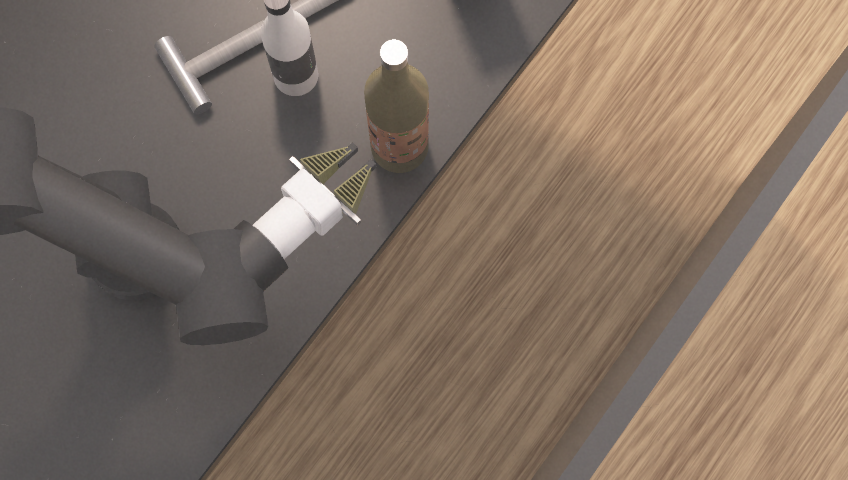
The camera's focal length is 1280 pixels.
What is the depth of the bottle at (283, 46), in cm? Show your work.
Real size ≈ 5.8 cm
Endpoints: (265, 51), (311, 41)
Apparent size = √((311 - 265)² + (51 - 41)²) = 47 px
Distance = focal length · real size / apparent size = 1280 · 5.8 / 47 = 158.0 cm
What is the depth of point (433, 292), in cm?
239.0
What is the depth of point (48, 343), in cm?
161.9
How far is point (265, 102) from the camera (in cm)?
170.4
